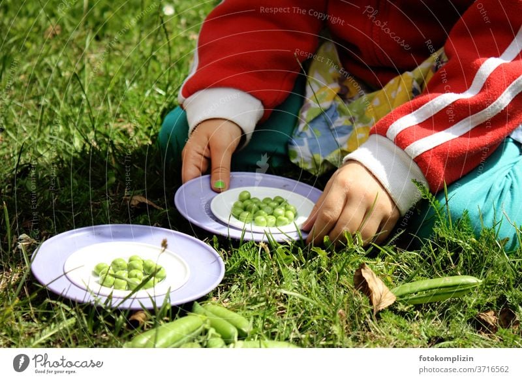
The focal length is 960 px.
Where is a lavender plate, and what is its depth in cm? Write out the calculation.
Position in the image: (127, 237)
Edges: (32, 261), (224, 268)
Span in pixels = sqrt((224 - 32)**2 + (268 - 261)**2) = 192 px
Real span ~ 15.1 cm
Distance = focal length * real span / span in pixels = 960 * 15.1 / 192 = 75.5 cm
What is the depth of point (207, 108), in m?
0.900
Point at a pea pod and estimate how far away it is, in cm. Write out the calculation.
Position in the image: (436, 289)
Edges: (395, 295), (481, 282)
Span in pixels = sqrt((481 - 395)**2 + (295 - 282)**2) = 87 px
Real span ~ 6.8 cm
Distance = focal length * real span / span in pixels = 960 * 6.8 / 87 = 75.0 cm
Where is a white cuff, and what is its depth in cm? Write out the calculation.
Position in the image: (391, 170)
Edges: (365, 142), (418, 200)
Span in pixels = sqrt((418 - 365)**2 + (200 - 142)**2) = 79 px
Real span ~ 6.7 cm
Distance = focal length * real span / span in pixels = 960 * 6.7 / 79 = 81.4 cm
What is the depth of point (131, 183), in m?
0.904
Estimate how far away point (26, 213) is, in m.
0.837
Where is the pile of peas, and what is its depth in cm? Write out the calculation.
Position in the image: (129, 273)
Edges: (94, 273), (166, 272)
Span in pixels = sqrt((166 - 94)**2 + (273 - 272)**2) = 72 px
Real span ~ 5.5 cm
Distance = focal length * real span / span in pixels = 960 * 5.5 / 72 = 73.3 cm
